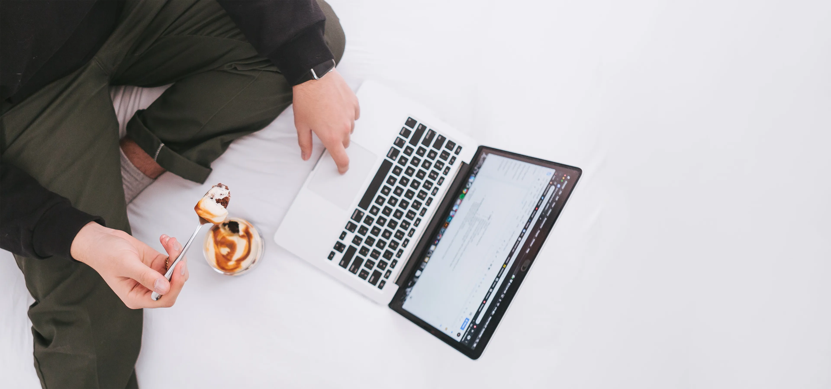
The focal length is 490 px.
How long is the laptop keyboard from one end to the other?
27.3 cm

the laptop at (426, 220), width
31.4 cm

Could you tell me the width of the black sleeve cuff at (59, 230)?
8.0 cm

